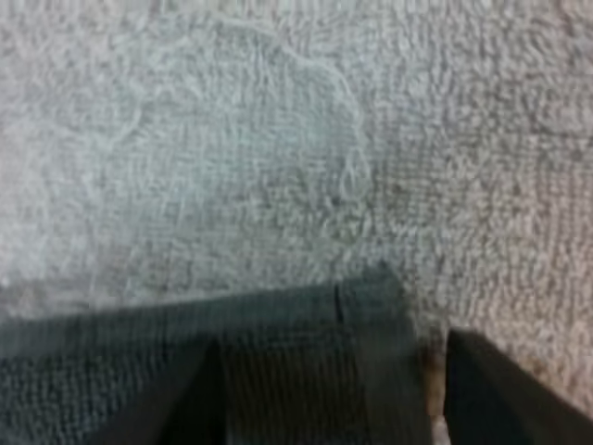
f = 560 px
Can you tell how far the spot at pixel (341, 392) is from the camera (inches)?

4.8 in

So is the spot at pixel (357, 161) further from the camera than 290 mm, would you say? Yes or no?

No

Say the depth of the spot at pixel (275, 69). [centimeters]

11.4 cm

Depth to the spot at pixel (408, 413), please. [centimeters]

12.6 cm

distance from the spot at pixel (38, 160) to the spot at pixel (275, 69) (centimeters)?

5.6 cm

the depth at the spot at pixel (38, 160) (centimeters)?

12.5 cm

